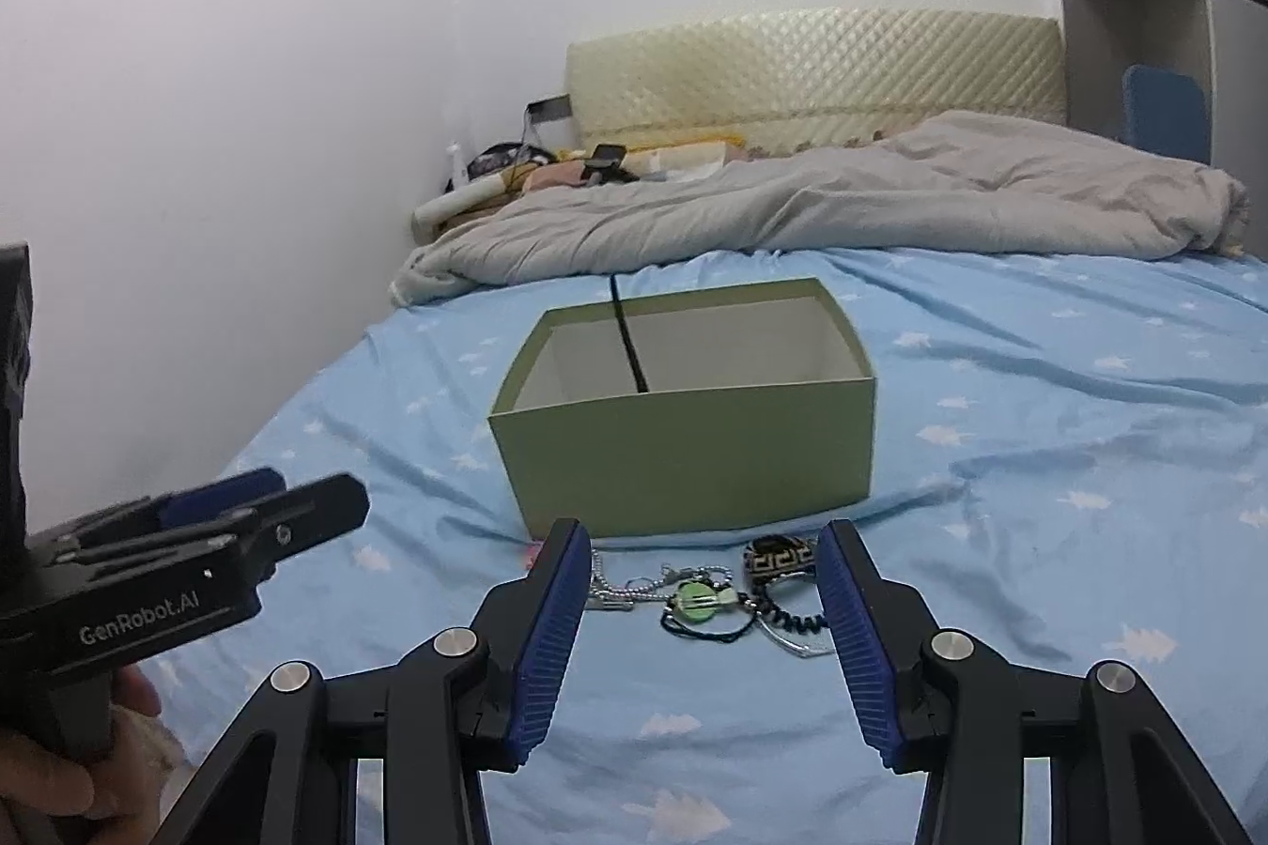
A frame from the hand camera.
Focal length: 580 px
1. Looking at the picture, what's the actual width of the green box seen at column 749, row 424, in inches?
9.2 in
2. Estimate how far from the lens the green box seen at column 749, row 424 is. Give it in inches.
13.7 in
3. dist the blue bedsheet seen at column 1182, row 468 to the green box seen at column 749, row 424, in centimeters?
36.1 cm
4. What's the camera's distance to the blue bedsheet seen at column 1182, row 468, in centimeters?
33.9 cm
